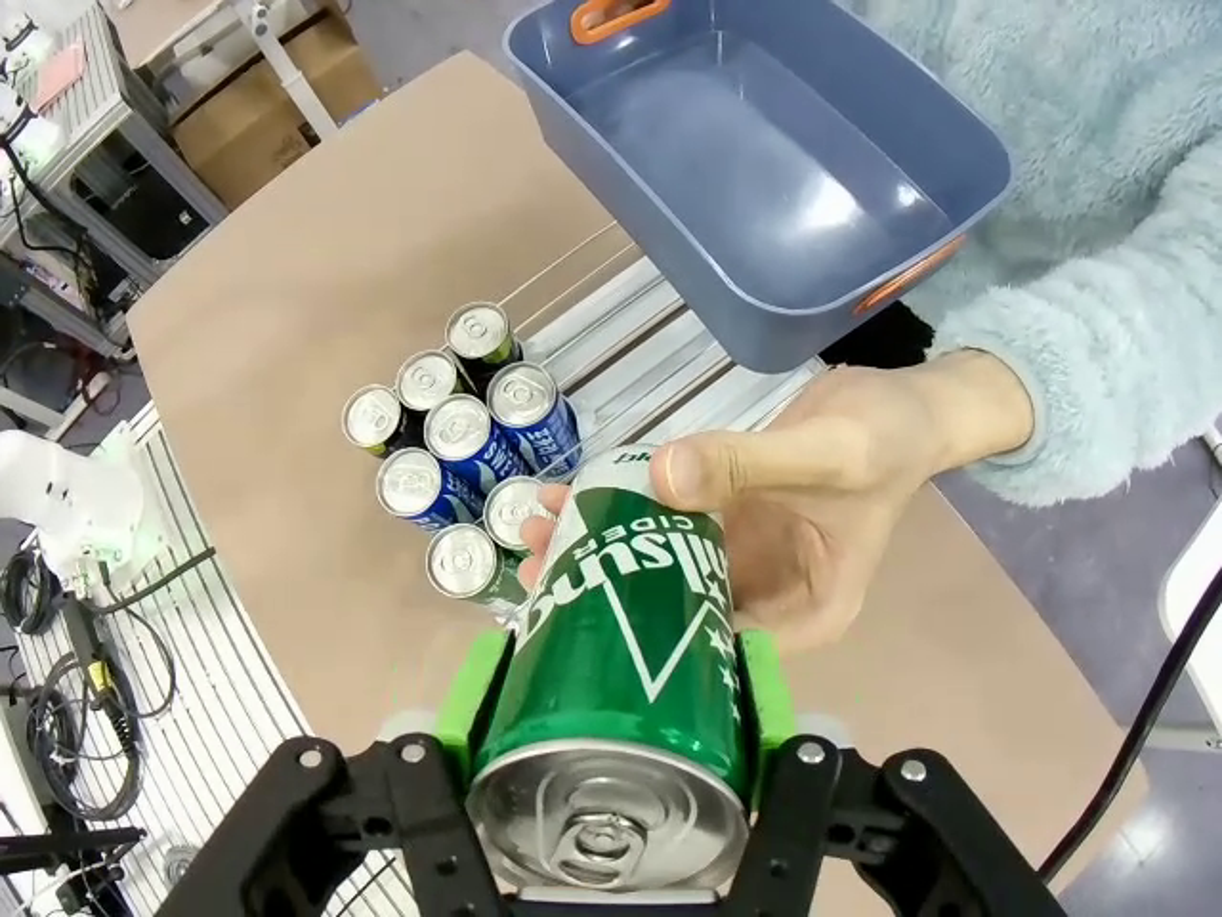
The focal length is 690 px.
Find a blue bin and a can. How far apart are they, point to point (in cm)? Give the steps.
Blue bin: at (791, 167), depth ~ 42.2 cm
Can: at (608, 788), depth ~ 9.5 cm
Offset in the image plane ~ 28.2 cm
Depth offset = 42.2 - 9.5 = 32.7 cm
Distance = sqrt(offset in the image plane**2 + depth offset**2) = sqrt(28.2**2 + 32.7**2) = 43.2 cm
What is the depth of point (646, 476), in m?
0.18
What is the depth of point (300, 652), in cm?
61.0
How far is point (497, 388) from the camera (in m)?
0.50
